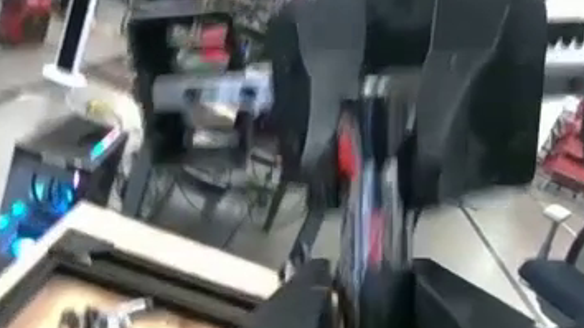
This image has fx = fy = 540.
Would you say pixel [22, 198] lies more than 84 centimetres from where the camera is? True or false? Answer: true
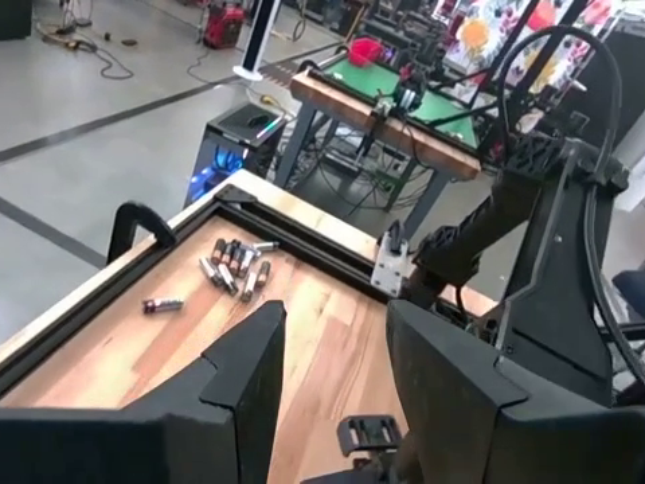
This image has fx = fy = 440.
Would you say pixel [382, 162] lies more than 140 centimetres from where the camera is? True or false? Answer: true
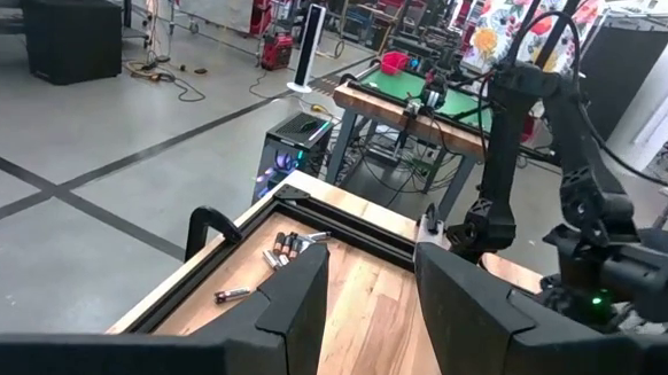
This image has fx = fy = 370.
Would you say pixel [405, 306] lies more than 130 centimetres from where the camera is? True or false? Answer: false
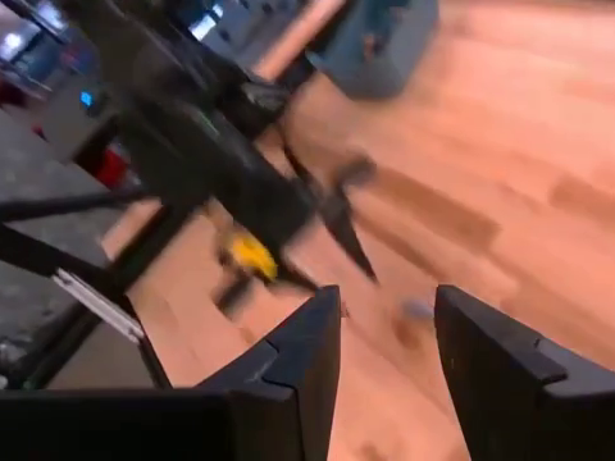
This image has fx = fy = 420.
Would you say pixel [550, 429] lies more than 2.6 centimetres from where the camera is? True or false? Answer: true
